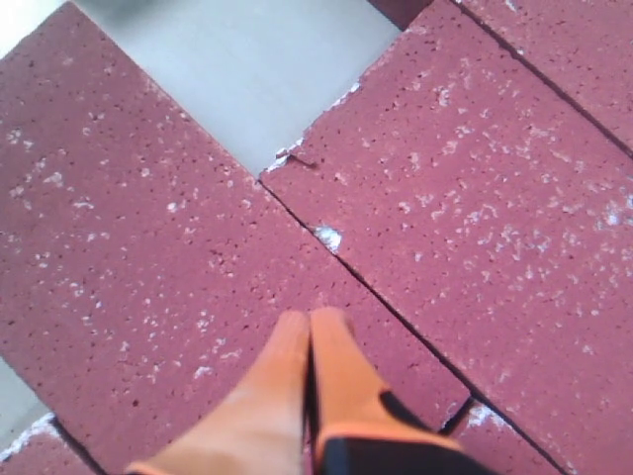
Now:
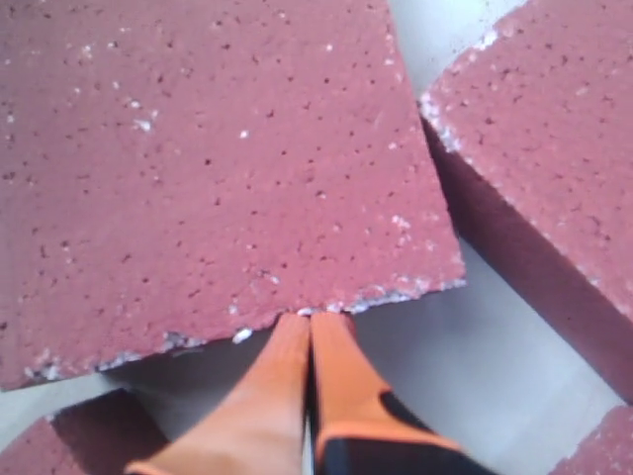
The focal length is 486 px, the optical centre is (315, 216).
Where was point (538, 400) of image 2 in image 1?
[370, 50]
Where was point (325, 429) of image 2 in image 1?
on the gripper
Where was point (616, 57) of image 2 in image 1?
out of view
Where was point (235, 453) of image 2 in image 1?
on the gripper
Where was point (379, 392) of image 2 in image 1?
on the gripper
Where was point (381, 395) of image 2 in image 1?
on the gripper
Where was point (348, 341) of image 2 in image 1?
on the gripper
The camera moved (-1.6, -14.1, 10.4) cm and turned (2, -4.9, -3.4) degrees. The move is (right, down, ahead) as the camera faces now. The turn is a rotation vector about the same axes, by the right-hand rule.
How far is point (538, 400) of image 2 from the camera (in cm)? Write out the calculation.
Match in image 1: (370, 50)
Lens distortion: small
With the camera's turn undone = (370, 50) rotated by (-2, 4.9, 3.4) degrees = (421, 71)
Parallax in y = 71 - 400 = -329 px
Pixels from centre = 71 - 216 = -145 px
Depth = (focal length * move down - pixels from centre * move ahead) / parallax = (486 * (-14.1) - (-145) * 10.4) / (-329) = (-6852.6 - (-1508)) / (-329) = -5344.6 / (-329) = 16.2 cm
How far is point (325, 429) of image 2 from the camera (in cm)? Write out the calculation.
Match in image 1: it moves with the camera, so can't triangulate
Estimated depth: about 7.0 cm
